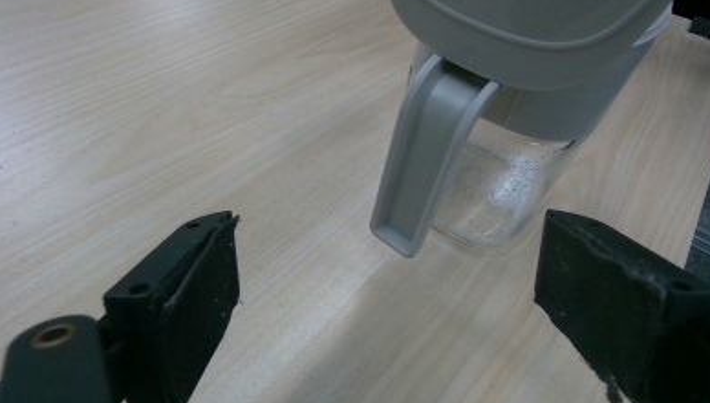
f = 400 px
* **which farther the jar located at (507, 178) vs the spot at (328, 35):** The spot at (328, 35).
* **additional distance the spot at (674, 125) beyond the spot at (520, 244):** 86 mm.
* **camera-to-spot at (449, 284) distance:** 176 mm.
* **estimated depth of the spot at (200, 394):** 138 mm.
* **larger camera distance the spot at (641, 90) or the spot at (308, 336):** The spot at (641, 90).
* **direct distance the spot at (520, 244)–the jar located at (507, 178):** 49 mm.
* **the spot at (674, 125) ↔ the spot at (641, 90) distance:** 43 mm.
